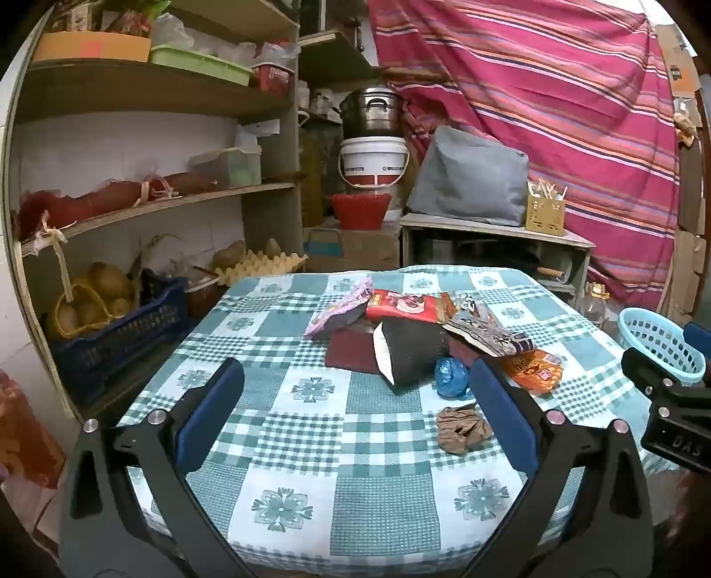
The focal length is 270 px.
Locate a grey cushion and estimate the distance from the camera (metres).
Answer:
(471, 178), 0.919 metres

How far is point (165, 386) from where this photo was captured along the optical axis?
10.89 inches

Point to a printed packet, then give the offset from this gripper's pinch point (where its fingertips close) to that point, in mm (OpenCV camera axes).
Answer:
(485, 331), offset (153, 23, 165)

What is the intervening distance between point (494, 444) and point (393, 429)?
103 mm

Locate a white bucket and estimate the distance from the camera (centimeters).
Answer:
(373, 160), 107.0 centimeters

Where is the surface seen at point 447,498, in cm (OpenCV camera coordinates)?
(7.4, 17.2, 16.0)

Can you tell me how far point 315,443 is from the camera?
225 millimetres

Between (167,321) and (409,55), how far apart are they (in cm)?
152.5

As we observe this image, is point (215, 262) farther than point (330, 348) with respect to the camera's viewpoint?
Yes

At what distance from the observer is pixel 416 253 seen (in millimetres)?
1116

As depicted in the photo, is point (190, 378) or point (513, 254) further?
point (513, 254)

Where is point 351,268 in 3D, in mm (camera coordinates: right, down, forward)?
(-14, -52, 962)

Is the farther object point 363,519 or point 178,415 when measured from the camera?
point 363,519

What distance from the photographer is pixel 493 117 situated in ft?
3.290

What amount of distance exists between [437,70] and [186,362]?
1480mm

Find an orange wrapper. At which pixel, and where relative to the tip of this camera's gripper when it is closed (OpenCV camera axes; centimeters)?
[536,371], offset (22.2, 7.4, 14.0)

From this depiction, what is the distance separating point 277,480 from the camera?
183mm

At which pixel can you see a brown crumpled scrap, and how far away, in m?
(462,427), 0.197 m

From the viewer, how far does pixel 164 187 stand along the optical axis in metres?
0.492

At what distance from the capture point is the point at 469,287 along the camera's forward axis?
0.554 m

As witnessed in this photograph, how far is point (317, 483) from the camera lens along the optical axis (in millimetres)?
182

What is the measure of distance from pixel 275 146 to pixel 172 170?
378mm

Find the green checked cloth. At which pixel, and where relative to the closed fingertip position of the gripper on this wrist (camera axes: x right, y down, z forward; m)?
(311, 445), offset (-0.041, 0.117, 0.093)
